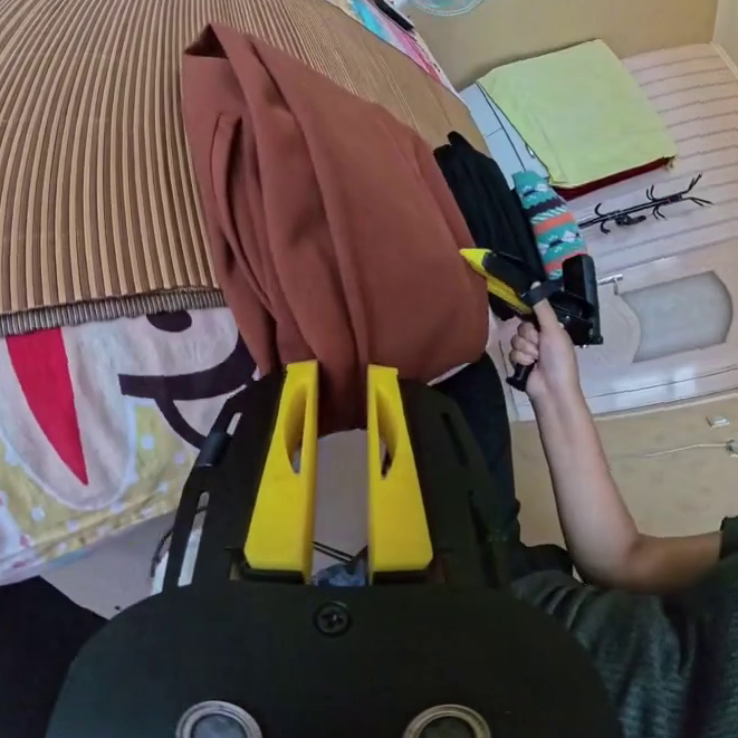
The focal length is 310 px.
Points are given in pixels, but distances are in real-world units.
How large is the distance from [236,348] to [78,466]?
11.9cm

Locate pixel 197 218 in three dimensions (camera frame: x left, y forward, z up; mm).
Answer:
(116, 179, 104)

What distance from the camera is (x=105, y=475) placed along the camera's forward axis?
0.406 feet

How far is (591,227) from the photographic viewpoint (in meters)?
1.934

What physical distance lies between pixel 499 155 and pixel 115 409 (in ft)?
7.996

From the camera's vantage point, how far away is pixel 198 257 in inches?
6.97

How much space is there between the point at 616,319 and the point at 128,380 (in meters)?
2.838

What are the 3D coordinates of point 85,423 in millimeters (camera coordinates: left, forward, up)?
(144, 117, -28)

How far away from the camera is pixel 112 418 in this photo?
0.129 m

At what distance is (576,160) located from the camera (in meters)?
1.568

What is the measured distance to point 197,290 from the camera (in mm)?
177

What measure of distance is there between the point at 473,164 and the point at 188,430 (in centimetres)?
76.1

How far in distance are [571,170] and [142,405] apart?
249.3cm

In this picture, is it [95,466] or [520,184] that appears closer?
[95,466]

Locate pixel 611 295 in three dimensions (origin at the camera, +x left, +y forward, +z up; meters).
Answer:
(-1.916, 2.015, 0.579)

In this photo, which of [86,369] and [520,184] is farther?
[520,184]

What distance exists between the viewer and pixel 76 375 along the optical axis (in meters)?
0.115

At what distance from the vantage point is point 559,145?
1.574 metres

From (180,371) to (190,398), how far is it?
17 millimetres

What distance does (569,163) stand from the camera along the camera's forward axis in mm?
1593
